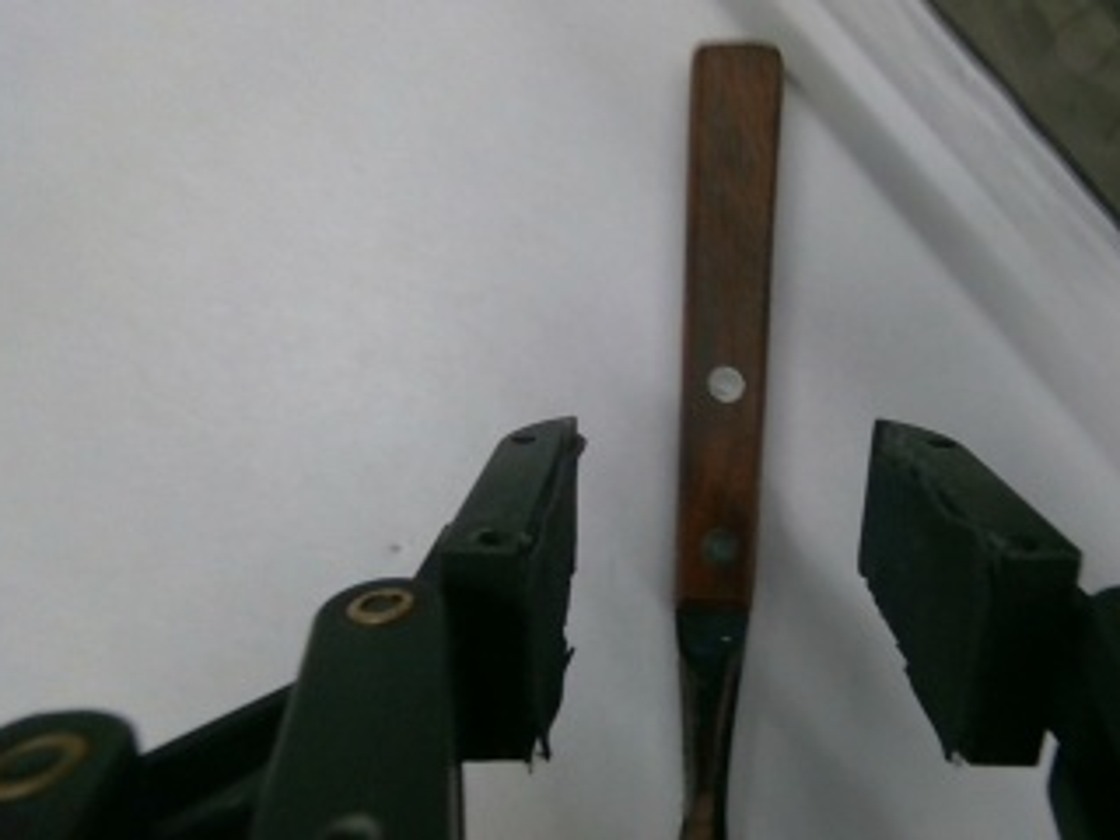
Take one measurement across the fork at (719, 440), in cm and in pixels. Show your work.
Physical size ≈ 1.4 cm
Edge pixels: (682, 439), (762, 442)
Size in the image = sqrt((762 - 682)^2 + (442 - 439)^2) = 80 px
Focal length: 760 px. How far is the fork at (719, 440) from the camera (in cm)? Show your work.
Distance from the camera = focal length * physical size / size in the image = 760 * 1.4 / 80 = 13.3 cm
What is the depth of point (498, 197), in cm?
13.7
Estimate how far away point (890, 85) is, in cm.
14.1
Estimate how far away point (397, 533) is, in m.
0.131
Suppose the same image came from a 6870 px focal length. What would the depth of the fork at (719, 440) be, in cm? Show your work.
Distance from the camera = focal length * physical size / size in the image = 6870 * 1.4 / 80 = 120.2 cm
